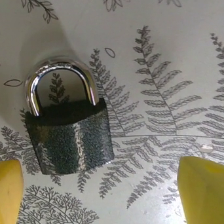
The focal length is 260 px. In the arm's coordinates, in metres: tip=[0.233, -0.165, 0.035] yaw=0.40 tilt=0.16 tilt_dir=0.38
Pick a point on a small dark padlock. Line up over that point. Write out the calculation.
Small dark padlock: pixel (71, 139)
Spot straight below the gripper: (97, 155)
Offset right in the picture ≈ -0.010 m
Offset up in the picture ≈ 0.010 m
Picture right, in the arm's axes = (cos(yaw), sin(yaw)) = (cos(0.40), sin(0.40)) = (0.921, 0.389)
Picture up, in the arm's axes = (-sin(yaw), cos(yaw)) = (-0.389, 0.921)
Move = offset right * picture right + offset up * picture up = -0.010 * (0.921, 0.389) + 0.010 * (-0.389, 0.921) = (-0.013, 0.005) m
New position = tip + move = (0.233, -0.165) + (-0.013, 0.005) = (0.220, -0.160) m
Distance to move = sqrt((-0.013)^2 + 0.005^2) = 0.014 m
Already lined up (within 0.02 m)? 0.014 < 0.02, so yes
